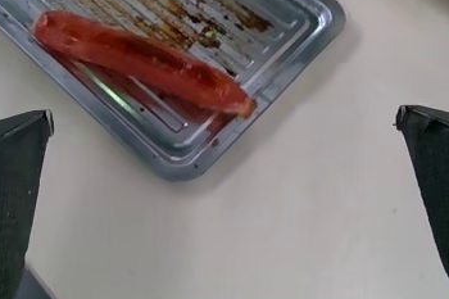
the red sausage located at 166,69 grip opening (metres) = 0.021
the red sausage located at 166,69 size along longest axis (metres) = 0.125
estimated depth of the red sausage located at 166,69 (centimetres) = 25.9
